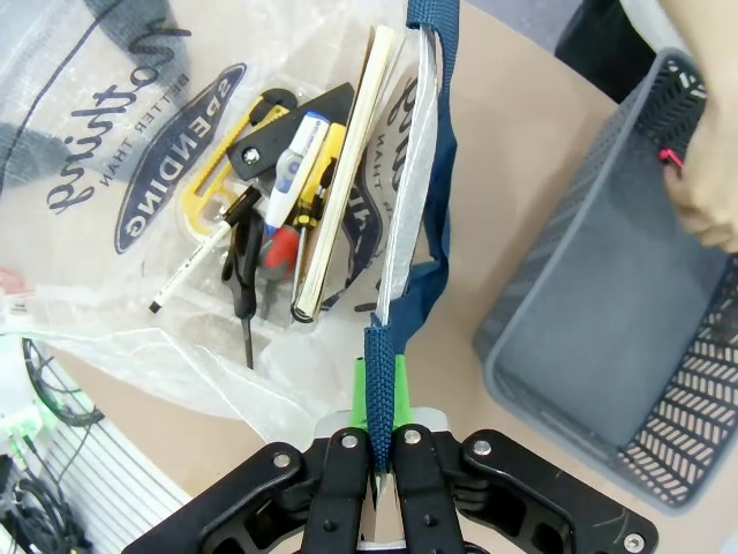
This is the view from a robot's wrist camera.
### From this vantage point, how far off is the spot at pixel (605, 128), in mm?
298 mm

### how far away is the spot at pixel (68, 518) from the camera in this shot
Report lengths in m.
0.543 m

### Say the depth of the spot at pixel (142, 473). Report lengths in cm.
55.4 cm

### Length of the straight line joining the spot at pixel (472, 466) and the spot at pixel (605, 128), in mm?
322 mm

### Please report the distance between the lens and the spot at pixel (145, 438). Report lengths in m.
0.391 m

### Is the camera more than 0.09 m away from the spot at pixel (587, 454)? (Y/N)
Y

